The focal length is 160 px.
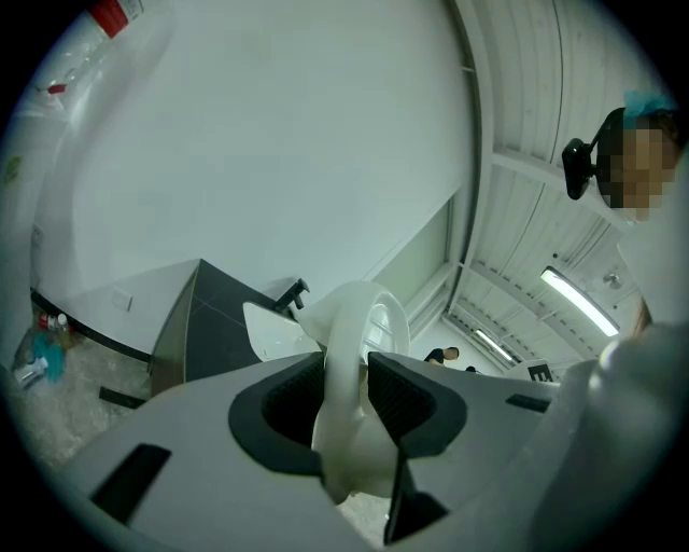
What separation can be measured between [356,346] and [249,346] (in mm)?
417

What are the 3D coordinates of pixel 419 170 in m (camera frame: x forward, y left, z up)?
(0.797, -0.424, 0.599)

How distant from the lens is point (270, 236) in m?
0.571

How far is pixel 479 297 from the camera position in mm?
2873

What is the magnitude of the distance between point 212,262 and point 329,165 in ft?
1.824

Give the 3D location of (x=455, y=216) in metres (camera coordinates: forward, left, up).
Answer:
(1.597, -1.262, 0.673)

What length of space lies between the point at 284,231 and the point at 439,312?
4.452 m

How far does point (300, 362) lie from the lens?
0.092 m

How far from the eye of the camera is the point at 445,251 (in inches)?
87.25

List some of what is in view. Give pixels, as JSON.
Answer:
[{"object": "soap dish", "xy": [363, 357]}]

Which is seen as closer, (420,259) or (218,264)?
(218,264)

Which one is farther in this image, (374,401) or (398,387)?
(374,401)

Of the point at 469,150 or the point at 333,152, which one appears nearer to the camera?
the point at 333,152

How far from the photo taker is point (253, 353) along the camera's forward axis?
381 millimetres

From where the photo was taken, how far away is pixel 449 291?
324.5 centimetres

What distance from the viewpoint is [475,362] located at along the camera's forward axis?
3.600 meters

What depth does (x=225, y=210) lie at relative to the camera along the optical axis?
0.430 meters

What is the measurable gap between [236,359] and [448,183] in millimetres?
1556
